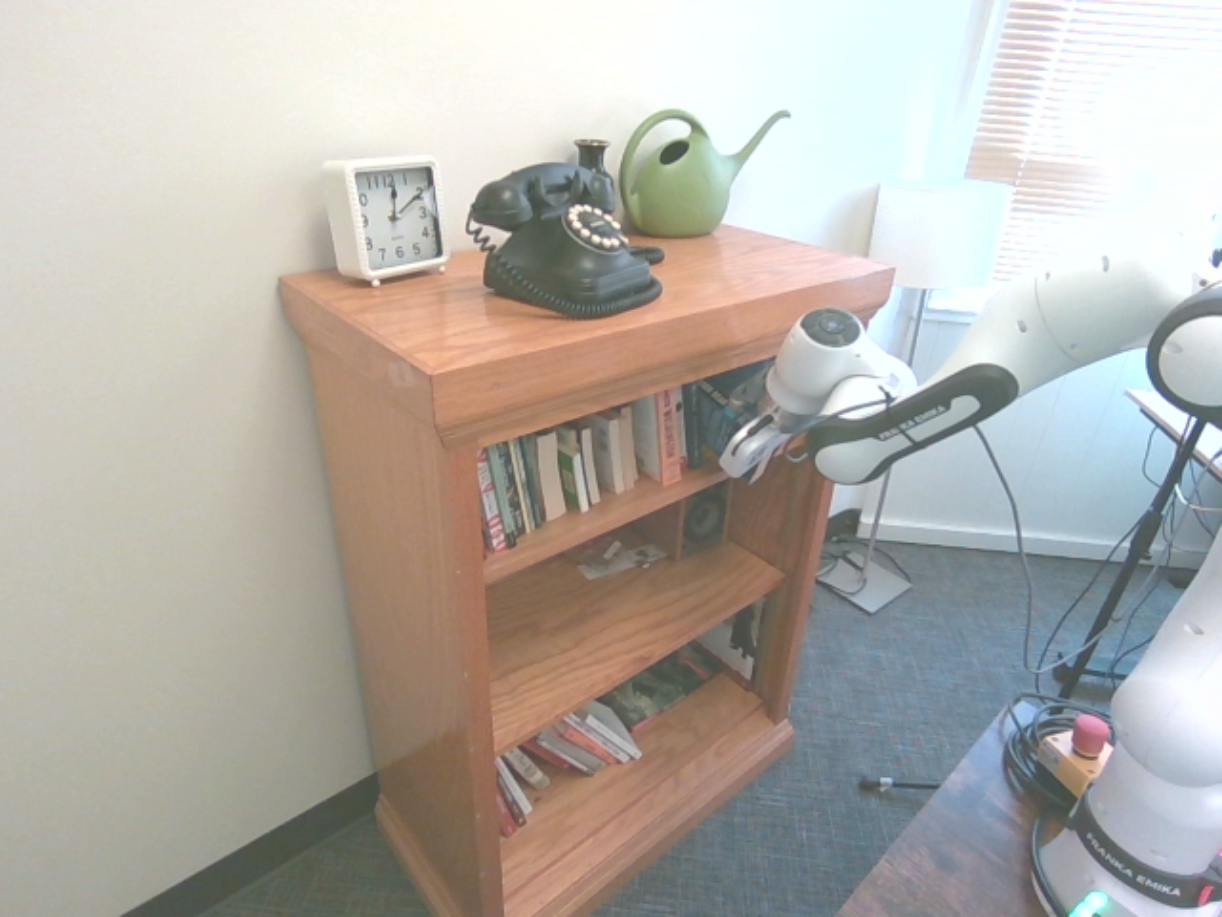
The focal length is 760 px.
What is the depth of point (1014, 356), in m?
0.744
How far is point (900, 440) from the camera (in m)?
0.841
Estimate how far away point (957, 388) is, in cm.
77.1
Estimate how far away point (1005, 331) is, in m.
0.746
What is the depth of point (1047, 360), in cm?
73.6
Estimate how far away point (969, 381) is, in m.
0.762
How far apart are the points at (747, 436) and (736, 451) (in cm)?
2.8
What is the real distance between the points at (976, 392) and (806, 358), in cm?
21.1
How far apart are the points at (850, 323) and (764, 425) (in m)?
0.179
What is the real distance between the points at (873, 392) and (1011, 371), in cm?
17.8
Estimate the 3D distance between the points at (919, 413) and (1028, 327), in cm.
13.1
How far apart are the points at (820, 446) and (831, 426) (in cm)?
2.7
